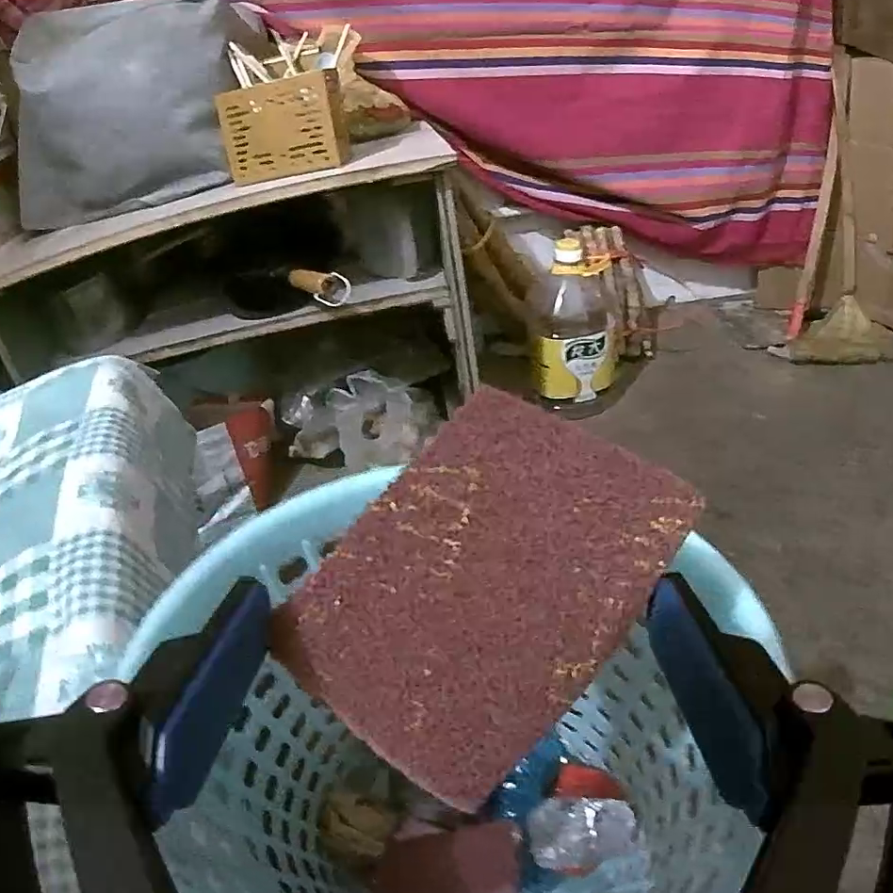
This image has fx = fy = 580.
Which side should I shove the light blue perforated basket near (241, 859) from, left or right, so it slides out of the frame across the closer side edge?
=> right
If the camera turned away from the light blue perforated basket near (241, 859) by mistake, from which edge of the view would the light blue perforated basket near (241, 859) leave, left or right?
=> left
